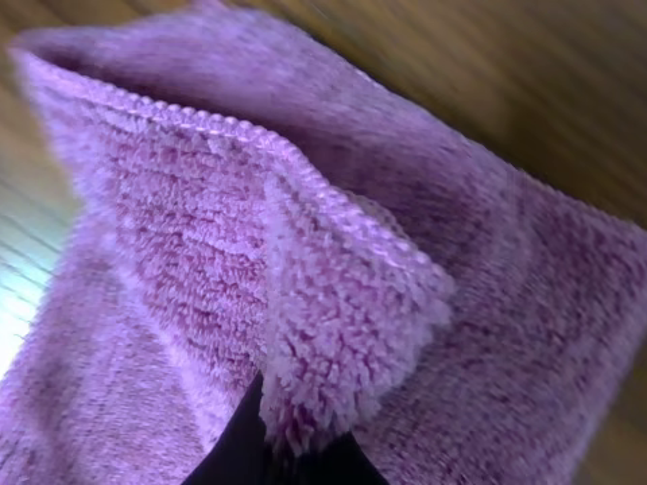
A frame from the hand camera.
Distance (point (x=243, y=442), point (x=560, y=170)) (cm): 12.2
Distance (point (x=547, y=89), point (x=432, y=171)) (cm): 4.3
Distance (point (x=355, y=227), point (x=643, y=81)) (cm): 10.2
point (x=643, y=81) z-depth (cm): 14.0
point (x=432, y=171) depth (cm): 13.2
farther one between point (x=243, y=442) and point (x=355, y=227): point (x=355, y=227)
